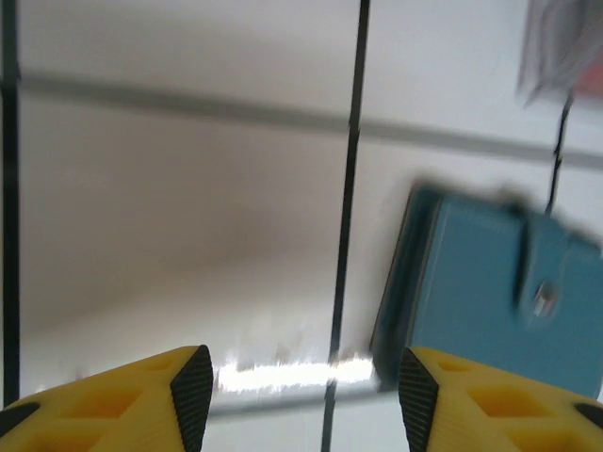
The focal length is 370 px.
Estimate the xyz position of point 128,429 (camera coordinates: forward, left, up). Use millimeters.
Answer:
(58, 27, -32)

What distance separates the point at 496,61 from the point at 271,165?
0.328ft

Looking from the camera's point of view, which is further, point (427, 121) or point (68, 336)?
point (427, 121)

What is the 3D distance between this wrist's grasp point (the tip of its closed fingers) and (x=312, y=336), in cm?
4.0

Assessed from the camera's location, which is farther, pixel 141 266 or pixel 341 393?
pixel 341 393

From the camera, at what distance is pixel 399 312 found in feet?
0.449

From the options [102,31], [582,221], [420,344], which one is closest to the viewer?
[102,31]

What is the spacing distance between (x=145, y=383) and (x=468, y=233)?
0.370ft

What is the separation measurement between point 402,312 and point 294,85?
0.087 m

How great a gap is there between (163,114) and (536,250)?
14.0 cm

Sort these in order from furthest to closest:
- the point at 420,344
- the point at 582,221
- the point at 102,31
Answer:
the point at 582,221 > the point at 420,344 > the point at 102,31

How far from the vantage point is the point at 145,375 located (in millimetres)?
75

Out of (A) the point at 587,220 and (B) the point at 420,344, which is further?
(A) the point at 587,220

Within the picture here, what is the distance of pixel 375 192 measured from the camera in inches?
5.29

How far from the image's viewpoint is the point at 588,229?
0.174 m

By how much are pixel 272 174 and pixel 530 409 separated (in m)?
0.090

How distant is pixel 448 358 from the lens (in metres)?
0.082

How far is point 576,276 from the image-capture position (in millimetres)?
155

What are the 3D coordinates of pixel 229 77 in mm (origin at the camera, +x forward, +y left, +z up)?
(113, 21, 46)

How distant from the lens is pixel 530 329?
149 mm

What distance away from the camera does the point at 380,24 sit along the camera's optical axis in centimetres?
12.7

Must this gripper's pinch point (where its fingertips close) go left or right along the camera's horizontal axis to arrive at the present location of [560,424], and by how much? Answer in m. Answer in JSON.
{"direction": "right", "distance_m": 0.040}

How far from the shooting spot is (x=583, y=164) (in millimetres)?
168

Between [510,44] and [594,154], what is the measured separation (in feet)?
0.228

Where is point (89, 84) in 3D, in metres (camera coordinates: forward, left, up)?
(0.101, 0.058, 0.040)

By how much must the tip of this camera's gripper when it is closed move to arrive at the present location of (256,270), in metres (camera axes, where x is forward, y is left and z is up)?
(0.030, 0.016, 0.020)

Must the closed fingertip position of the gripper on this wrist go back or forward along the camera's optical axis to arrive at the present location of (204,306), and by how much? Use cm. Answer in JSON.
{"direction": "forward", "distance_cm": 2.6}
